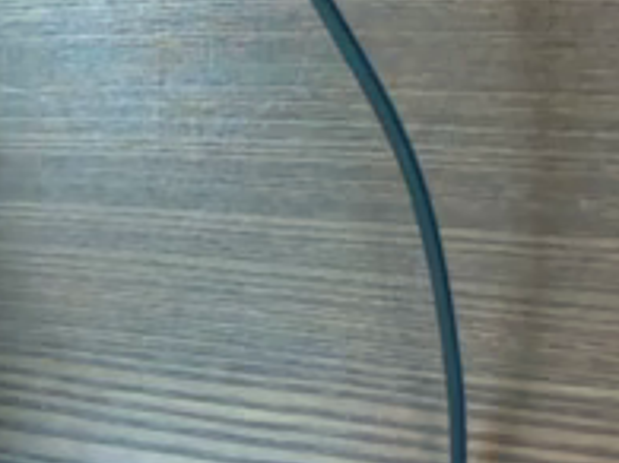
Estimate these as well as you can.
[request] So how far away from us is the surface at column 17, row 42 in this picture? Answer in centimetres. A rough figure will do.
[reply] About 29 cm.
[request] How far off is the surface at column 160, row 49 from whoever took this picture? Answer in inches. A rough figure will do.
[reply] About 11 in.
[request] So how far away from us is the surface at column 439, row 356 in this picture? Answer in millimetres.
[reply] About 262 mm.
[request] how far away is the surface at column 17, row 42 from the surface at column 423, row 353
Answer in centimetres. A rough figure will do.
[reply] About 14 cm.
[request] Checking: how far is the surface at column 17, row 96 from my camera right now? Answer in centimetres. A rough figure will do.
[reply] About 30 cm.
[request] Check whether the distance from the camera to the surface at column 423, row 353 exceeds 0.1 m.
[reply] Yes.
